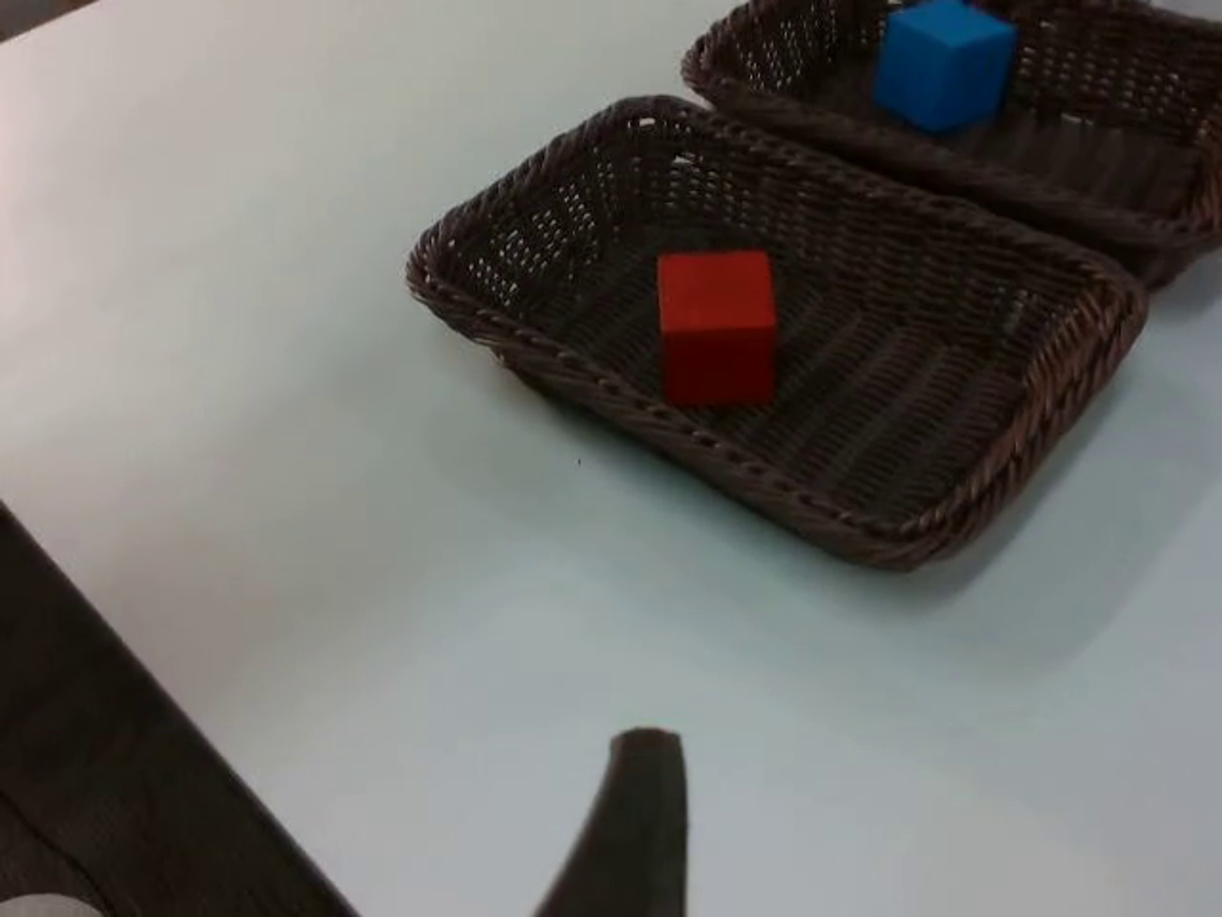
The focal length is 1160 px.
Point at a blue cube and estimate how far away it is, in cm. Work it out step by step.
Position in the image: (944, 62)
Edges: (882, 50), (1004, 81)
Apparent size = sqrt((1004 - 882)^2 + (81 - 50)^2) = 126 px
True size ≈ 6.8 cm
Distance = focal length * true size / apparent size = 1160 * 6.8 / 126 = 62.6 cm
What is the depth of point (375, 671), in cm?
46.2
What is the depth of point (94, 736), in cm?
109.5
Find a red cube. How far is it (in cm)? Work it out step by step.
Position in the image: (718, 310)
Edges: (715, 252), (722, 403)
Apparent size = sqrt((722 - 715)^2 + (403 - 252)^2) = 151 px
True size ≈ 6.7 cm
Distance = focal length * true size / apparent size = 1160 * 6.7 / 151 = 51.5 cm
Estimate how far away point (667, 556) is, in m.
0.49
